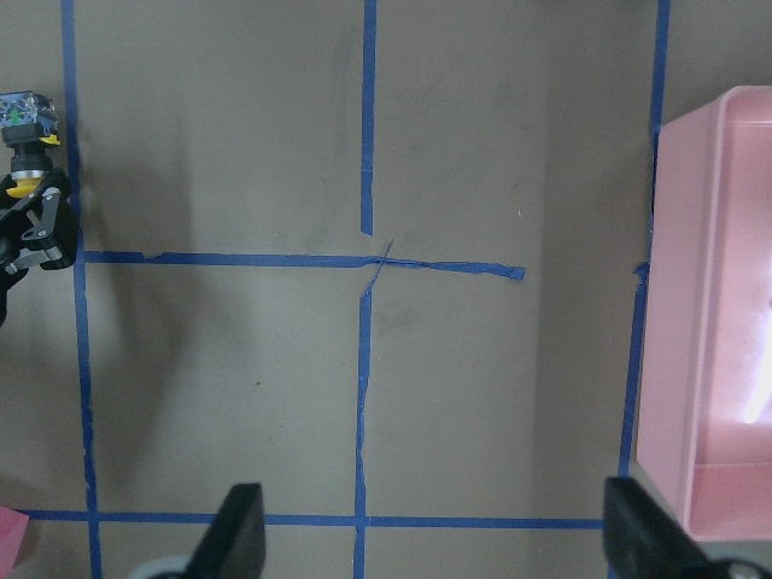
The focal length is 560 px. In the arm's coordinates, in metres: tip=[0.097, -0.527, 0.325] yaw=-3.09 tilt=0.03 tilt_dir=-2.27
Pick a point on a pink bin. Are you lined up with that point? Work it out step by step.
Pink bin: at (714, 196)
Where the gripper would land: (399, 326)
Gap right in the picture ≈ 0.209 m
Gap up in the picture ≈ 0.096 m
Picture right, in the arm's axes = (cos(yaw), sin(yaw)) = (cos(-3.09), sin(-3.09)) = (-0.999, -0.052)
Picture up, in the arm's axes = (-sin(yaw), cos(yaw)) = (0.052, -0.999)
Move = gap right · picture right + gap up · picture up = 0.209 · (-0.999, -0.052) + 0.096 · (0.052, -0.999) = (-0.204, -0.107) m
Target = tip + move = (0.097, -0.527) + (-0.204, -0.107) = (-0.107, -0.634) m
Length of the move = √((-0.204)² + (-0.107)²) = 0.230 m
Lined up (within 0.02 m)? 0.230 ≥ 0.02, so no
